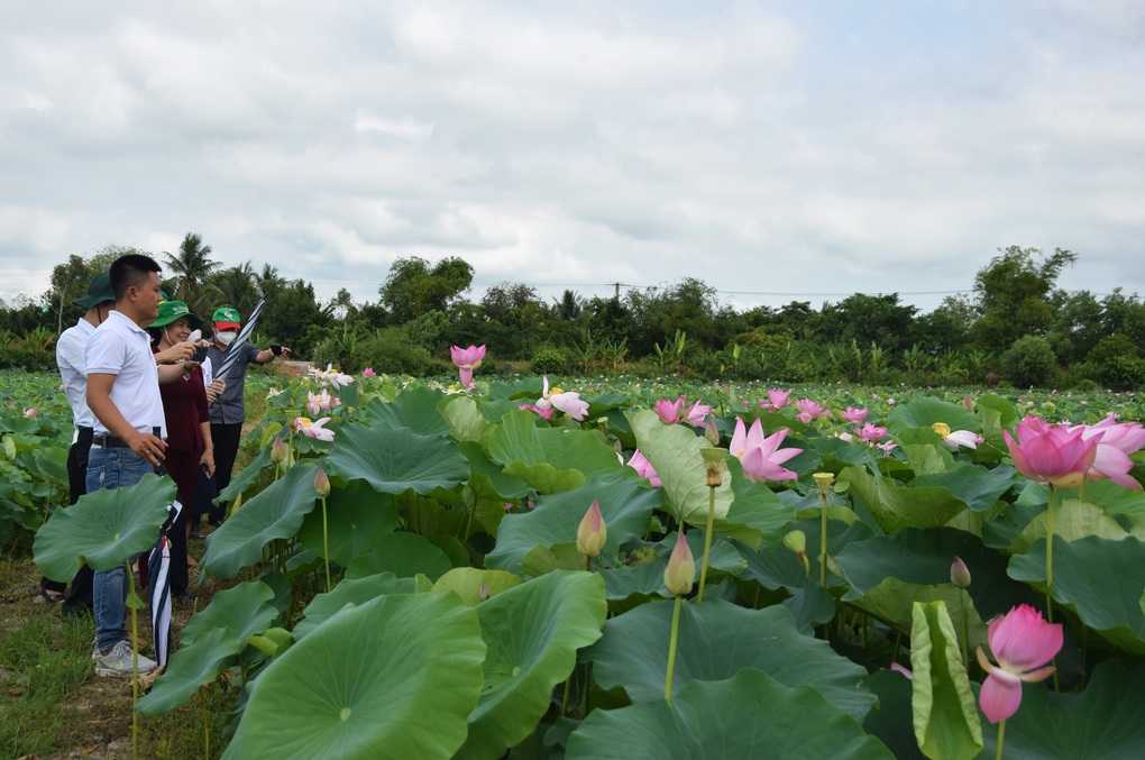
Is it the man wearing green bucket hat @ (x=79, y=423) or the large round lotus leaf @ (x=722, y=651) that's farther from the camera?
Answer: man wearing green bucket hat
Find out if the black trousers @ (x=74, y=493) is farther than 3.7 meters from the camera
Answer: Yes
